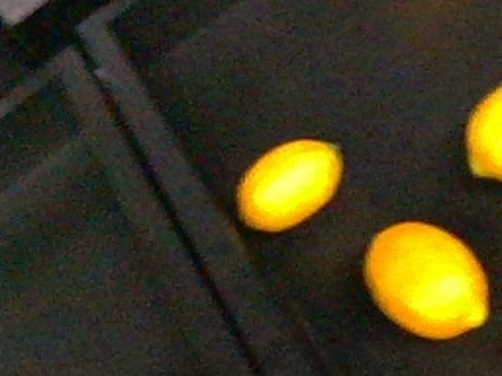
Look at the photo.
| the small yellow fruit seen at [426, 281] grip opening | 8 cm |
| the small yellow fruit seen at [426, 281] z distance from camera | 48 cm |
